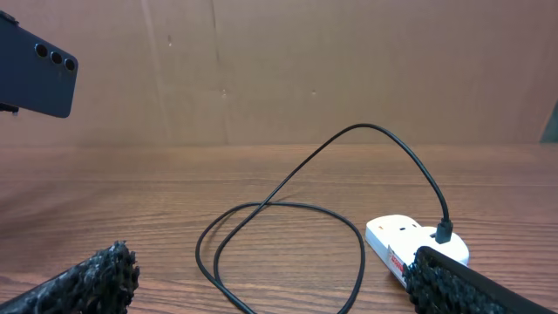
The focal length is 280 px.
The gap from the gripper tips to the phone at <39, 68> is around 34 cm.
